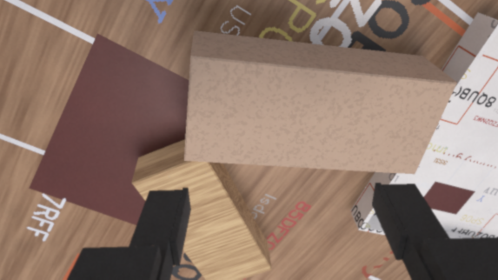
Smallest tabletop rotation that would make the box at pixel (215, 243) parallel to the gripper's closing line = 70 deg
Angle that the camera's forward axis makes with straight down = 34 deg
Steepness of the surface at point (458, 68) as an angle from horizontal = 90 deg
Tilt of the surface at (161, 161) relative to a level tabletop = 90 deg
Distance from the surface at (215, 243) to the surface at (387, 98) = 148 millimetres
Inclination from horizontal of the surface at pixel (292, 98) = 0 deg
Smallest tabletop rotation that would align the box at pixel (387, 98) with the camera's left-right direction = 8 deg
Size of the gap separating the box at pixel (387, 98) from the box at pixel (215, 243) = 4 millimetres
